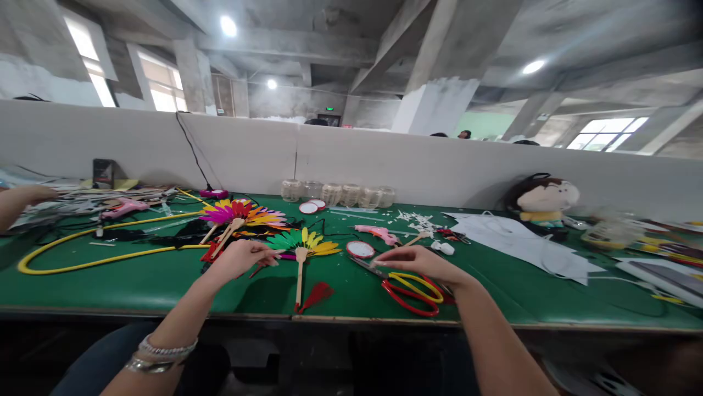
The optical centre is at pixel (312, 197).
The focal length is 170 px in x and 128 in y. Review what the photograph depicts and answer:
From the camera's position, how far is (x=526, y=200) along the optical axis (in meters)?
0.740

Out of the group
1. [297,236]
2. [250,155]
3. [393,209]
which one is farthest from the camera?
[393,209]

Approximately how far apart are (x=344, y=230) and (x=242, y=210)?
0.339m

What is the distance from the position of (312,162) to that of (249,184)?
1.021 feet

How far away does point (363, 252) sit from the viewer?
45.0cm

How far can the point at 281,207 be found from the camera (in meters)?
0.691

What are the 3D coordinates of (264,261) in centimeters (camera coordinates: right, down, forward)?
(-9.3, 16.4, 33.5)

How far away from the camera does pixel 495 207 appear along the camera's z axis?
0.896 metres

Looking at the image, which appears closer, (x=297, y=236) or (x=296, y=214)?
(x=297, y=236)

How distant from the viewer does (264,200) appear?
0.755m

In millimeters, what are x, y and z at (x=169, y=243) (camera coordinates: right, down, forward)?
(-354, 149, 429)

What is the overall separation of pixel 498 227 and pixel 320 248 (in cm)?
74.9

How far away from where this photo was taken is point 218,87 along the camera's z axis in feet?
18.334

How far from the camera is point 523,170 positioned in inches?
29.90

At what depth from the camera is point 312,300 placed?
1.017ft

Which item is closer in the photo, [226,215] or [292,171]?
[226,215]

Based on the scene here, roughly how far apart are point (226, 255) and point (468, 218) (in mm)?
911

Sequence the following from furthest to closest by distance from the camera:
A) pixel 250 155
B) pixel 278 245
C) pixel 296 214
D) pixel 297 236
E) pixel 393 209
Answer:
pixel 393 209, pixel 250 155, pixel 296 214, pixel 297 236, pixel 278 245

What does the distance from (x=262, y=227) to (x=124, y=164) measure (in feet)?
2.778

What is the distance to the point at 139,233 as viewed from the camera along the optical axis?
46.1cm

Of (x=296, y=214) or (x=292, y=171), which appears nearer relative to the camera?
(x=296, y=214)

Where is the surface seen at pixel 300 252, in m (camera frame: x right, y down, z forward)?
(-0.028, 0.176, 0.417)

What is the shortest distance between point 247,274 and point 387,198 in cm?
63.3
